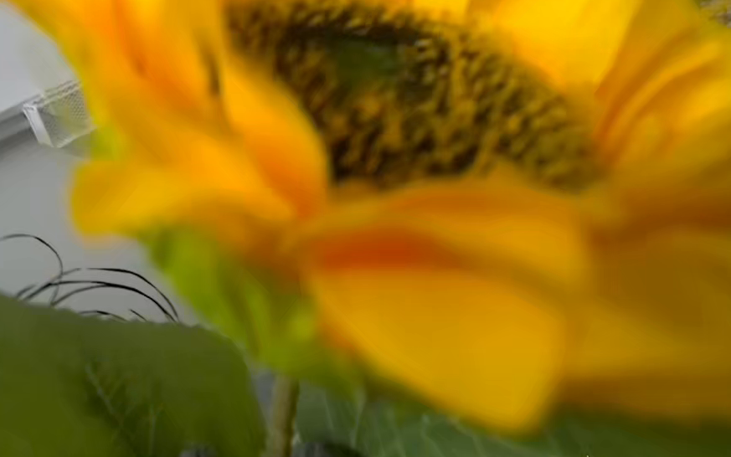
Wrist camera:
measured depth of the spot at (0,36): 593 mm
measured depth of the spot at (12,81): 611 mm
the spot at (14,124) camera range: 603 mm
